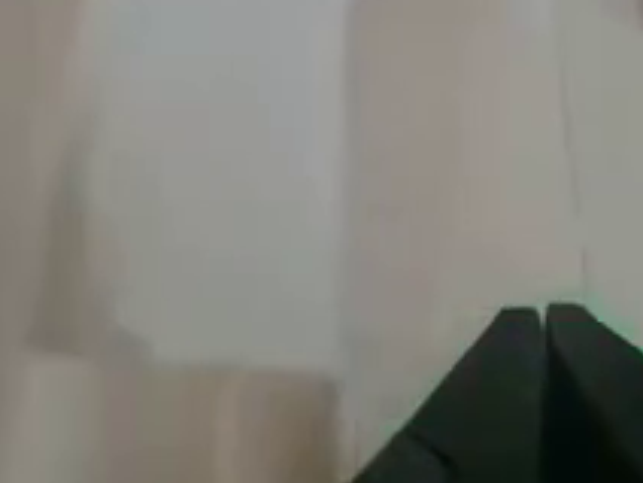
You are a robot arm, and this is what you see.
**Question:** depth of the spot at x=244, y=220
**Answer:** I'd say 15.4 centimetres.

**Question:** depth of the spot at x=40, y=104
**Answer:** I'd say 15.1 centimetres.

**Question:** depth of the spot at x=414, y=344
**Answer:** I'd say 15.4 centimetres.

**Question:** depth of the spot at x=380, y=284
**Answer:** I'd say 15.6 centimetres.

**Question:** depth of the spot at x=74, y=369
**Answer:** I'd say 13.9 centimetres.

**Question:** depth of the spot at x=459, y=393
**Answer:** I'd say 8.2 centimetres.

